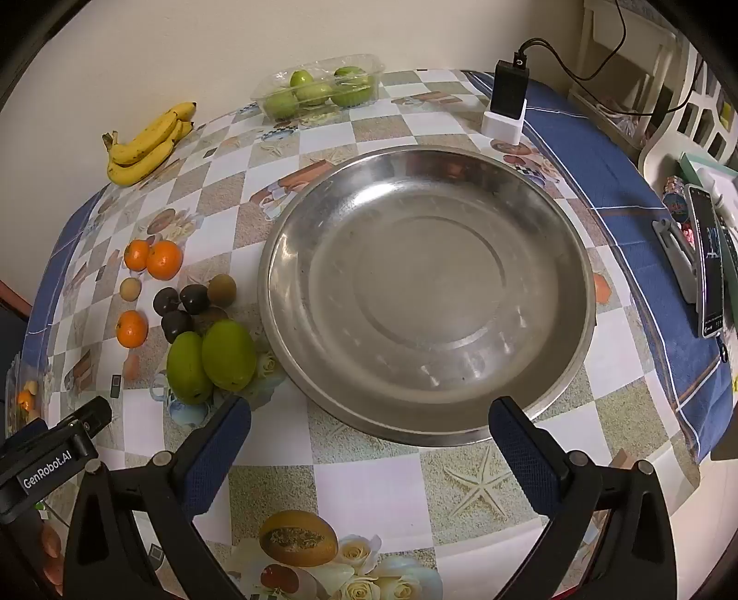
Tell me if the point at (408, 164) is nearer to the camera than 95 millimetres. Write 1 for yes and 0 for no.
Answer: 0
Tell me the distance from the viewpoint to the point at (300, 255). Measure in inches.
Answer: about 8.1 inches
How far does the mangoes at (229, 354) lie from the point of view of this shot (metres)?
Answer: about 0.164 metres
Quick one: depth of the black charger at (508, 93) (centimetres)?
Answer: about 21.0 centimetres
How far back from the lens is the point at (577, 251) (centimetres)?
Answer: about 16.1 centimetres
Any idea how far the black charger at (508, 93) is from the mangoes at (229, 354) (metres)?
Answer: about 0.367 metres
